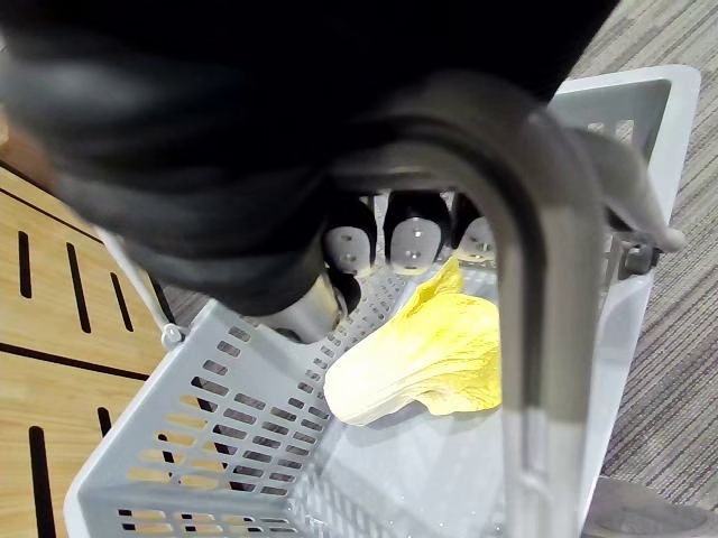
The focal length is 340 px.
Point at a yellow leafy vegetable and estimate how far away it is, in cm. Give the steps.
Pixel: (432, 355)
Opposite edges: (384, 324), (459, 411)
Span in pixels = sqrt((459 - 384)**2 + (411 - 324)**2) = 115 px
True span ~ 9.9 cm
Distance from the camera = focal length * true span / span in pixels = 340 * 9.9 / 115 = 29.3 cm
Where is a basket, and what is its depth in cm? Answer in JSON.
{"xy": [228, 447], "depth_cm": 27.1}
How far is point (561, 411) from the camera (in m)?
0.063
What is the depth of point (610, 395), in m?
0.136
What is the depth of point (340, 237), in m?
0.085
